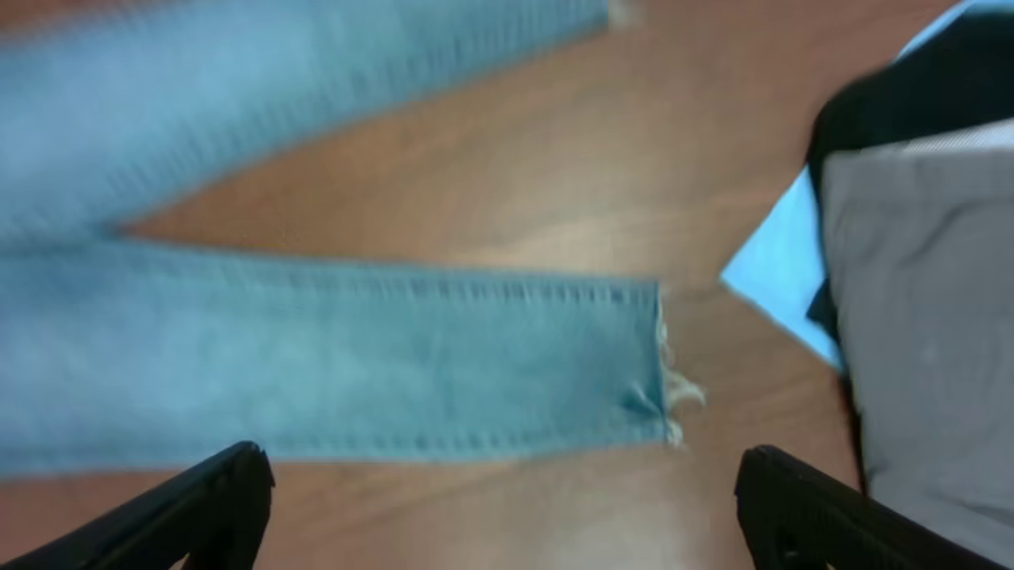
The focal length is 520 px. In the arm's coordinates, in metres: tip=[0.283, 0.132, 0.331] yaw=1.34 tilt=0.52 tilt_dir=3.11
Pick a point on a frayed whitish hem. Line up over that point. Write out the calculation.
Frayed whitish hem: at (682, 390)
Going straight down, the gripper lands at: (551, 358)
Error right in the picture ≈ 0.106 m
Error up in the picture ≈ -0.024 m
Picture right, in the arm's axes = (cos(yaw), sin(yaw)) = (cos(1.34), sin(1.34)) = (0.229, 0.973)
Picture up, in the arm's axes = (-sin(yaw), cos(yaw)) = (-0.973, 0.229)
Move = error right × picture right + error up × picture up = 0.106 × (0.229, 0.973) + (-0.024) × (-0.973, 0.229) = (0.048, 0.098) m
New position = tip + move = (0.283, 0.132) + (0.048, 0.098) = (0.331, 0.230) m
Length of the move = √(0.048² + 0.098²) = 0.109 m
Lined up before moving (within 0.02 m)? 0.109 ≥ 0.02, so no
